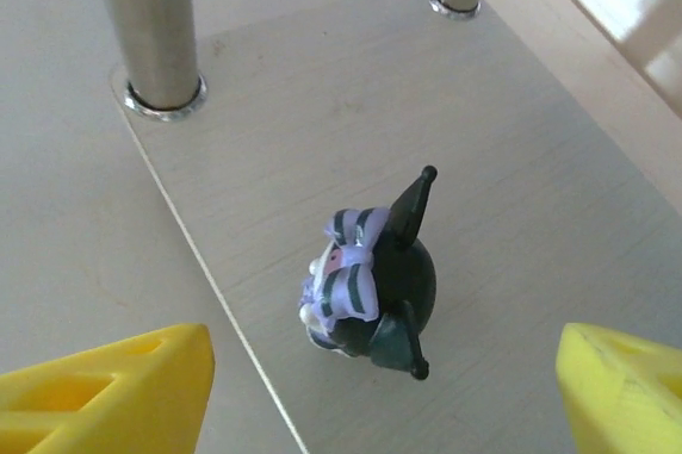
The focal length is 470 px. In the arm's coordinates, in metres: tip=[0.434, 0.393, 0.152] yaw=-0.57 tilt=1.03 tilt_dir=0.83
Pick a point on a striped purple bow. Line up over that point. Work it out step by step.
Striped purple bow: pixel (342, 286)
Going straight down, the gripper lands at: (327, 387)
Error right in the picture ≈ -0.007 m, after correcting for the viewing angle (in raw pixels, the point is right of the landing spot)
Error up in the picture ≈ 0.016 m
Picture right, in the arm's axes = (cos(yaw), sin(yaw)) = (cos(-0.57), sin(-0.57)) = (0.842, -0.540)
Picture up, in the arm's axes = (-sin(yaw), cos(yaw)) = (0.540, 0.842)
Move = error right × picture right + error up × picture up = -0.007 × (0.842, -0.540) + 0.016 × (0.540, 0.842) = (0.003, 0.017) m
Goal = tip + move = (0.434, 0.393) + (0.003, 0.017) = (0.437, 0.410) m
Distance to move = √(0.003² + 0.017²) = 0.017 m
Already lined up (within 0.02 m)? 0.017 < 0.02, so yes
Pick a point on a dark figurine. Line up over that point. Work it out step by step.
Dark figurine: pixel (366, 304)
Going straight down, the gripper lands at: (327, 387)
Error right in the picture ≈ -0.001 m
Error up in the picture ≈ 0.011 m
Picture right, in the arm's axes = (cos(yaw), sin(yaw)) = (cos(-0.57), sin(-0.57)) = (0.842, -0.540)
Picture up, in the arm's axes = (-sin(yaw), cos(yaw)) = (0.540, 0.842)
Move = error right × picture right + error up × picture up = -0.001 × (0.842, -0.540) + 0.011 × (0.540, 0.842) = (0.005, 0.010) m
Goal = tip + move = (0.434, 0.393) + (0.005, 0.010) = (0.439, 0.403) m
Distance to move = √(0.005² + 0.010²) = 0.011 m
Already lined up (within 0.02 m)? 0.011 < 0.02, so yes
